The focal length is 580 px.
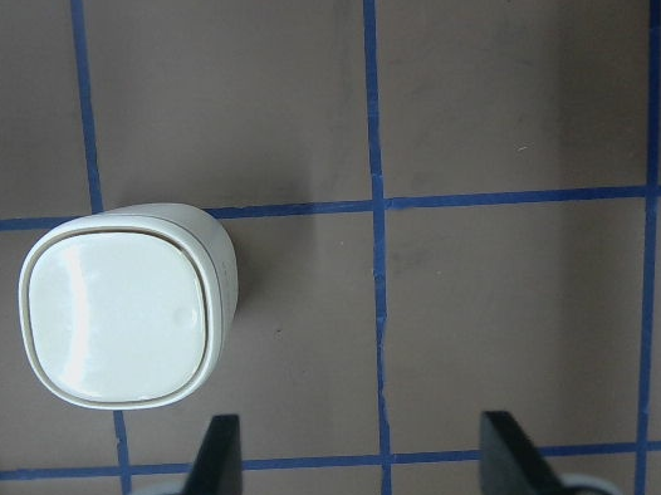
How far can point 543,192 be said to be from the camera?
49.3cm

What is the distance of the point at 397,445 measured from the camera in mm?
538

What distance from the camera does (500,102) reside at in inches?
18.80

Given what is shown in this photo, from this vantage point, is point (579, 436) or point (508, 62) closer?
point (508, 62)

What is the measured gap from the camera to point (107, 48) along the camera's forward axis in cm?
46.5

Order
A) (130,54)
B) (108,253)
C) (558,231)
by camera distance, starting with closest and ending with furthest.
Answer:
(108,253) < (130,54) < (558,231)

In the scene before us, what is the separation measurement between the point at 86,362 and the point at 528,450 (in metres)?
0.32

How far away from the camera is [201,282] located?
36.9 centimetres

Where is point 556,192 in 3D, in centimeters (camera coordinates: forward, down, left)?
(49.3, -4.6, -19.1)

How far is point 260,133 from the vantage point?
18.96 inches

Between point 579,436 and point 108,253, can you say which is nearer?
point 108,253

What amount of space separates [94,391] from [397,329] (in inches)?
9.96

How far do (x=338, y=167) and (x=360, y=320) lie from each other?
136 mm

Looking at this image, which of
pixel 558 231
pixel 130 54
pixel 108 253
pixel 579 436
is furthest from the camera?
pixel 579 436

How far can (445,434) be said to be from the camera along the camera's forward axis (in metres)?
0.54

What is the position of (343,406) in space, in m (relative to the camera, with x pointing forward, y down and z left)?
(0.530, 0.143, -0.012)

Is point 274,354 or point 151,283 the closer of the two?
point 151,283

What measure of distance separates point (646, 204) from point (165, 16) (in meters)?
0.43

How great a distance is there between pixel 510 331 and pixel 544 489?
417mm

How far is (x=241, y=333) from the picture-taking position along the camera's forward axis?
516mm

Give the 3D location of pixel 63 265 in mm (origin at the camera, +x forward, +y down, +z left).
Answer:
(365, 12, 169)

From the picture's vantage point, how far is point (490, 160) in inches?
19.17

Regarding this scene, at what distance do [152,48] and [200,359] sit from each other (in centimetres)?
25.9
